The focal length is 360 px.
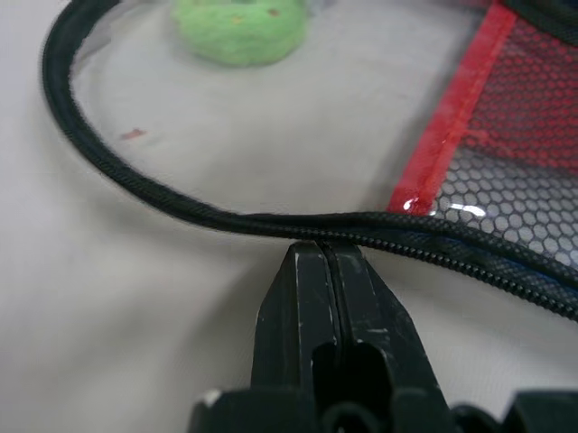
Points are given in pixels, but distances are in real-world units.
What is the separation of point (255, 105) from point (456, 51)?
87mm

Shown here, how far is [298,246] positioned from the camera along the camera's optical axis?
0.079 m

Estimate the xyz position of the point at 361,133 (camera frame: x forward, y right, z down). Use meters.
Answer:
(0.126, 0.026, -0.030)

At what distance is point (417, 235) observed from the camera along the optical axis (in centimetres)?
8.2

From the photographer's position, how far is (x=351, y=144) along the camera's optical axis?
0.406 ft

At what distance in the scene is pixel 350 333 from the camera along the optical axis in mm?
60

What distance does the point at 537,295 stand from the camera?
0.251 ft

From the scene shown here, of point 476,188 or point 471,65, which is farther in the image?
point 471,65

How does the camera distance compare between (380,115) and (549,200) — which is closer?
(549,200)

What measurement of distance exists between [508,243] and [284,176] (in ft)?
0.219

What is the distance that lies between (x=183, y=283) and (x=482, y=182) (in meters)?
0.088

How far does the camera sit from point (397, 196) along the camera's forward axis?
0.316 feet

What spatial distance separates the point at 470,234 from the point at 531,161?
4.5 cm

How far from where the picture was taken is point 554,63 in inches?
5.00

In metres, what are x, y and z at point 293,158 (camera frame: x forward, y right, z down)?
(0.122, 0.001, -0.020)

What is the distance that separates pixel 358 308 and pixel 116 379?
65mm

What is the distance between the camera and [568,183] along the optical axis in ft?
0.331

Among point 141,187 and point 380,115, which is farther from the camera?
point 380,115

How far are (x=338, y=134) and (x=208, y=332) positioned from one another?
7.9cm

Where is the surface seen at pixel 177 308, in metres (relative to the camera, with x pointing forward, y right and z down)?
(0.095, -0.030, 0.024)

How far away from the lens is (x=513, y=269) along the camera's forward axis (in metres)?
0.078
